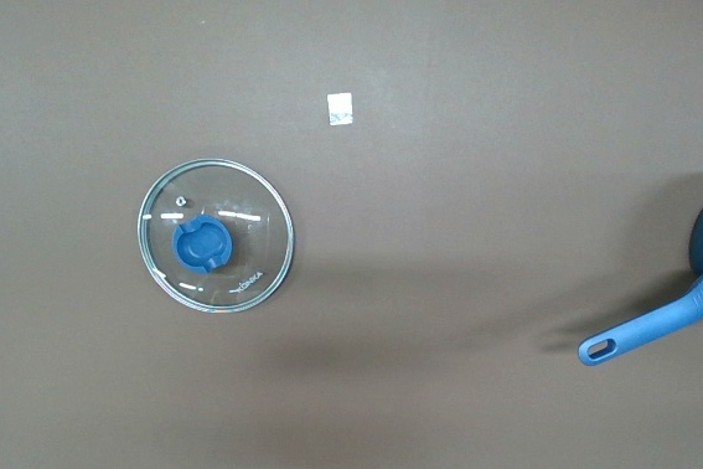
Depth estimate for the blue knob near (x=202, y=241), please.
About 49 centimeters from the camera.
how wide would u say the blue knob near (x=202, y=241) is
Roughly 6 centimeters.
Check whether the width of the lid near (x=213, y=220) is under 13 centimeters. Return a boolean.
false
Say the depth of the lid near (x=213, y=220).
It's roughly 49 centimeters from the lens.
